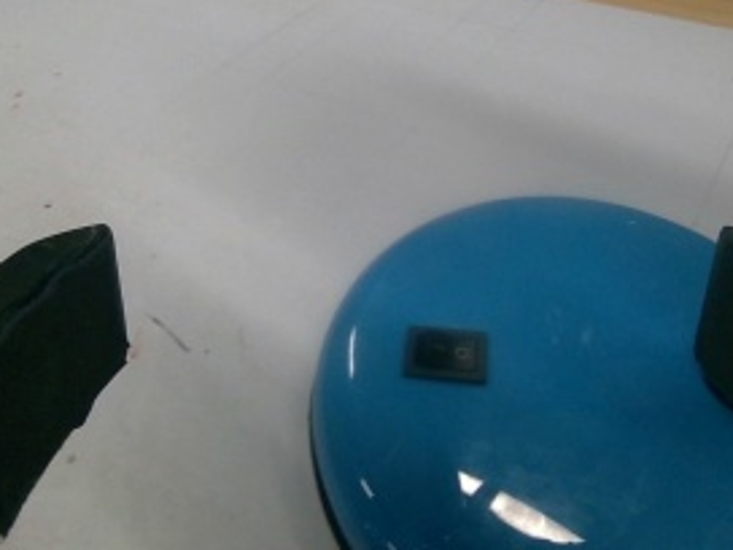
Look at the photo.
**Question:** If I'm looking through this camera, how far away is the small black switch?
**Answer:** 0.153 m

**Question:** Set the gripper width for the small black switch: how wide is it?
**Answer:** 0.014 m

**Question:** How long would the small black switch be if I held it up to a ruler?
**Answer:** 0.020 m

